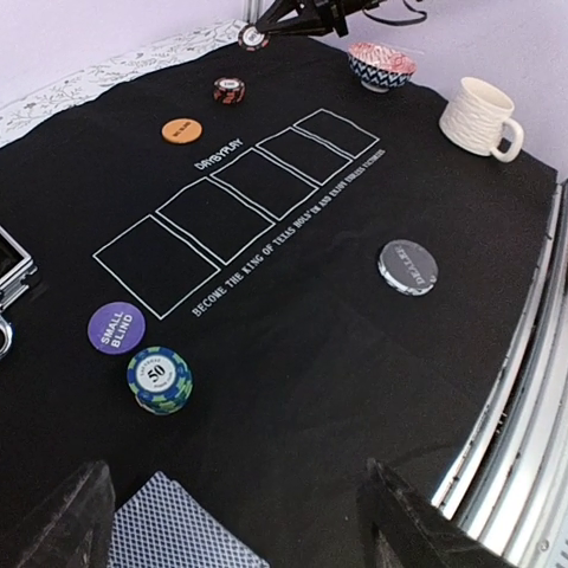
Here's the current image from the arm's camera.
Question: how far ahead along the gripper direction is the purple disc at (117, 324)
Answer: approximately 0.201 m

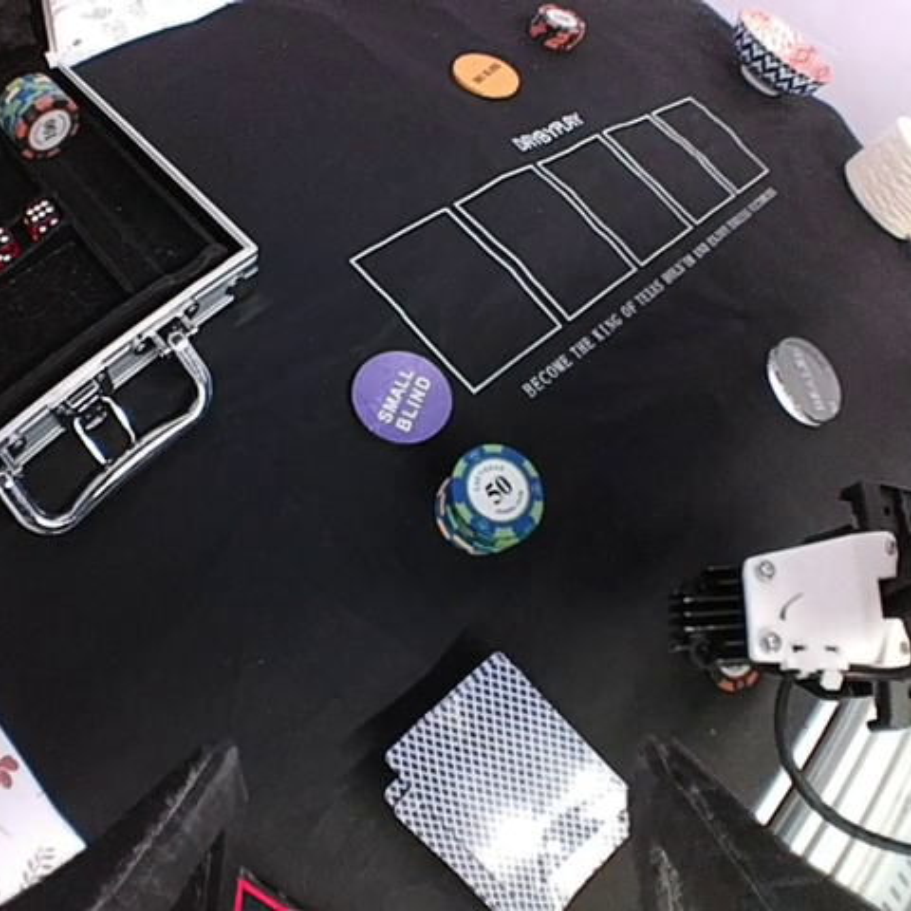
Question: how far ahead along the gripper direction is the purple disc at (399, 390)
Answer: approximately 0.220 m

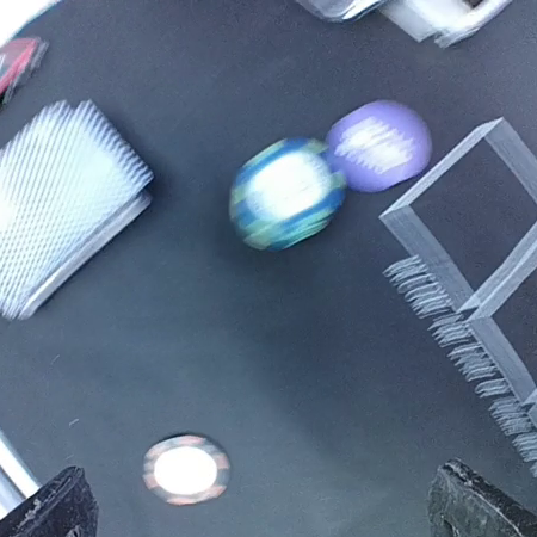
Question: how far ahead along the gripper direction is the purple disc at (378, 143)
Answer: approximately 0.149 m

